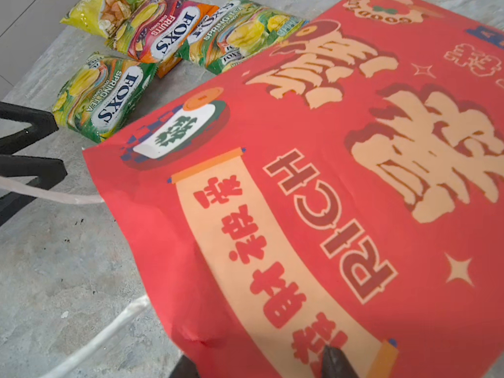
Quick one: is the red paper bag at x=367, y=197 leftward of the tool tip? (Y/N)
N.

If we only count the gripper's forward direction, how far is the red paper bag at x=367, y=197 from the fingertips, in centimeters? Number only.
4.9

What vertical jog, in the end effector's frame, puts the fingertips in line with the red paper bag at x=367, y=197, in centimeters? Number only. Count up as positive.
2.3

